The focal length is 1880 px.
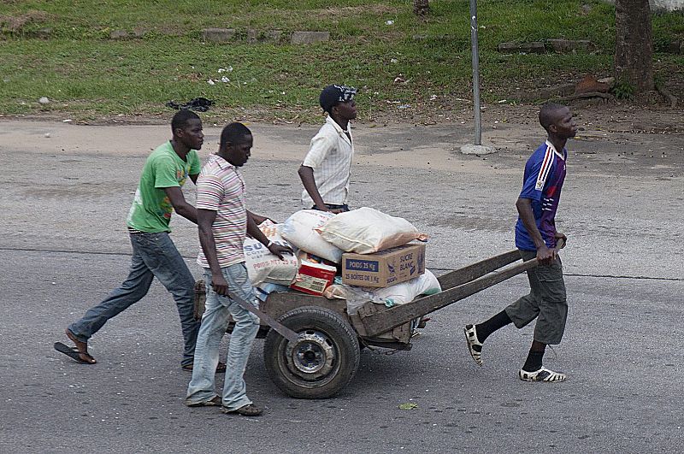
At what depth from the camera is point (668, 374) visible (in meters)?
11.7

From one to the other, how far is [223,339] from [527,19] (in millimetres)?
31869

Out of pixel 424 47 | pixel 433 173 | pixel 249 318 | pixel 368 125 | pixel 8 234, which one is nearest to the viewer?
pixel 249 318

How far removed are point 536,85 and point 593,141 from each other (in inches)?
281

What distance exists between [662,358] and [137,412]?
3.58 metres

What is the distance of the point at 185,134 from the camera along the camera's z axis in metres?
11.0

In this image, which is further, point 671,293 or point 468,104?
point 468,104

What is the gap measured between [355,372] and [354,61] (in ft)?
92.2

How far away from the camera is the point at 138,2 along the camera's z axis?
49681 mm

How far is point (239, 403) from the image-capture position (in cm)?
1050

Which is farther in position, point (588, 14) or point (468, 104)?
point (588, 14)

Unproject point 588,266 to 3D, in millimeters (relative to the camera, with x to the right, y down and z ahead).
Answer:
(2163, 345, 16478)

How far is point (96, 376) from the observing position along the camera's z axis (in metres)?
11.8

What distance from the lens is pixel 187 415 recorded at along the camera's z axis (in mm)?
10562

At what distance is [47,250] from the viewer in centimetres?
1752

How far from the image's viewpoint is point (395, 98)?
33.9 meters

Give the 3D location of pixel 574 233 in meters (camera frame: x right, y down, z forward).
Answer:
(2.29, 0.07, 18.49)

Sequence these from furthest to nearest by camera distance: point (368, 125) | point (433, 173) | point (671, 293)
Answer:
point (368, 125)
point (433, 173)
point (671, 293)

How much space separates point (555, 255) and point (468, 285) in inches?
23.9

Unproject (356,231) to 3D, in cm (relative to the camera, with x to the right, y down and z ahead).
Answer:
(9, 2, 1092)

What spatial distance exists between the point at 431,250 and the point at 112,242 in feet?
10.2

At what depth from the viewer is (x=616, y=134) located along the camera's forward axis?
29022mm
